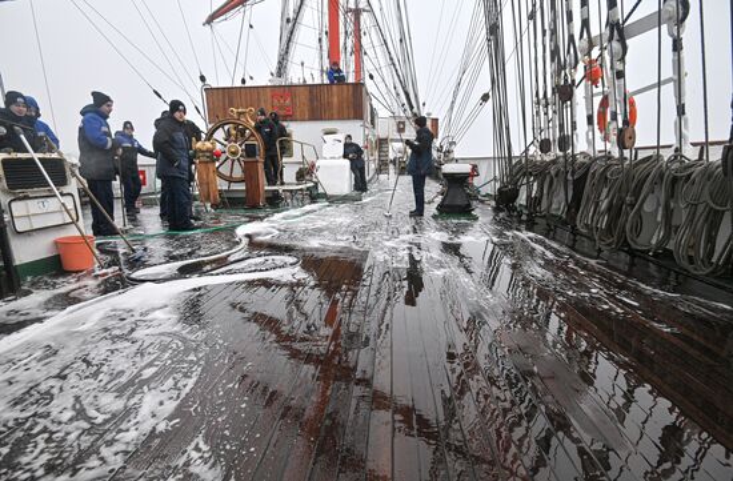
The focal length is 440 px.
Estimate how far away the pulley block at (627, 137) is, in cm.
389.1
